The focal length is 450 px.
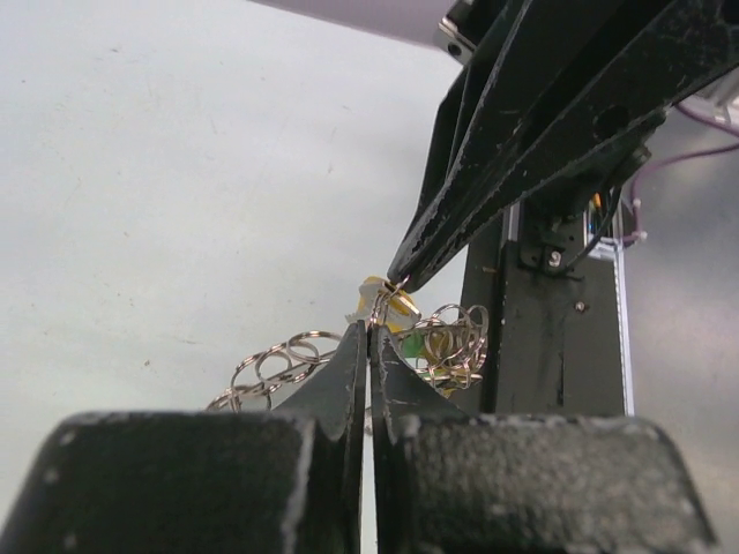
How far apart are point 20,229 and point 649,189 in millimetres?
683

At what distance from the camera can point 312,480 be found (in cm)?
4.1

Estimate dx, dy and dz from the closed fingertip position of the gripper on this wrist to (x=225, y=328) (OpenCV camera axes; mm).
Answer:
(-127, 24, 242)

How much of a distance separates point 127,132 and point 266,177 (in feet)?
0.525

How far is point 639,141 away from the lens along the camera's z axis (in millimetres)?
377

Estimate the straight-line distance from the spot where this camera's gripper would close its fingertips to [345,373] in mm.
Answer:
48

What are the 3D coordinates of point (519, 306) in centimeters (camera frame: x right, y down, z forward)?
(14.3, 2.5, 44.2)

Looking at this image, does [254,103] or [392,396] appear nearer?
[392,396]

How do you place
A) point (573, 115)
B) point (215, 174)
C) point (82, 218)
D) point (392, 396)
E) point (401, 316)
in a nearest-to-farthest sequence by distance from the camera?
point (392, 396) → point (573, 115) → point (401, 316) → point (82, 218) → point (215, 174)

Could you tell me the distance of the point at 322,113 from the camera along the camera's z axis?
538 millimetres

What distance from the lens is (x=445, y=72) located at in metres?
0.608

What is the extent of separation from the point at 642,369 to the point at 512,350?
131mm

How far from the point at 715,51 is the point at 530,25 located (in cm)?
4.1

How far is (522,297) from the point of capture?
44.7 cm

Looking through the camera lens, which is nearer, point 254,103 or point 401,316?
point 401,316

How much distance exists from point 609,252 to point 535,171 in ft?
1.376

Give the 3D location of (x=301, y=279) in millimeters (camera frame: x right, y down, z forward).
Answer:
(-67, -1, 425)

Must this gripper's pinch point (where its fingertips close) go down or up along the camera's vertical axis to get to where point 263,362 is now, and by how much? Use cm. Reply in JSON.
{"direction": "down", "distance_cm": 5.2}

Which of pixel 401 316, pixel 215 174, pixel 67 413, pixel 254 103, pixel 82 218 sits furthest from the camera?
pixel 254 103

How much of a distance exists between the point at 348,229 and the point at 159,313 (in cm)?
19.3

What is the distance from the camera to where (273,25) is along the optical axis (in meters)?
0.606

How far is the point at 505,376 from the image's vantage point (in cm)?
40.5

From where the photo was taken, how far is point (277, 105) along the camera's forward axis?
0.534 m

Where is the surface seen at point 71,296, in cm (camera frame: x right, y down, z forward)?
(-26.2, 1.3, 38.7)

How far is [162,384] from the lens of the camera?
14.20 inches

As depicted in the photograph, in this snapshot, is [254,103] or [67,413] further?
[254,103]

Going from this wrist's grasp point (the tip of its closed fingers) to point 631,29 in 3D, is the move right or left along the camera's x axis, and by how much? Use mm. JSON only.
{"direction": "right", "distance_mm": 62}
